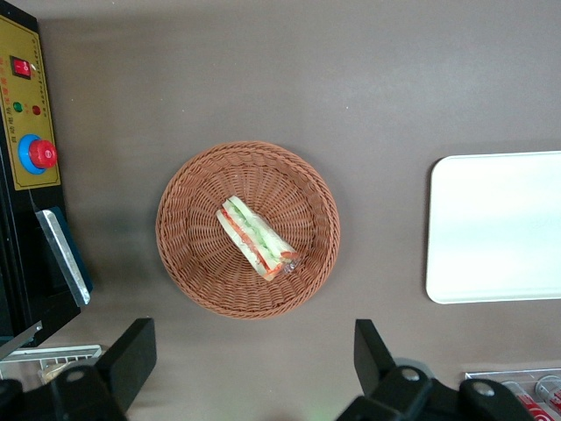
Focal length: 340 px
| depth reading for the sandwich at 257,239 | 50.0 centimetres. |
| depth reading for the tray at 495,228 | 59.0 centimetres. |
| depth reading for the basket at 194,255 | 59.1 centimetres. |
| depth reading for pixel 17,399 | 9.8 centimetres. |
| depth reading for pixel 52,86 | 54.4 centimetres. |
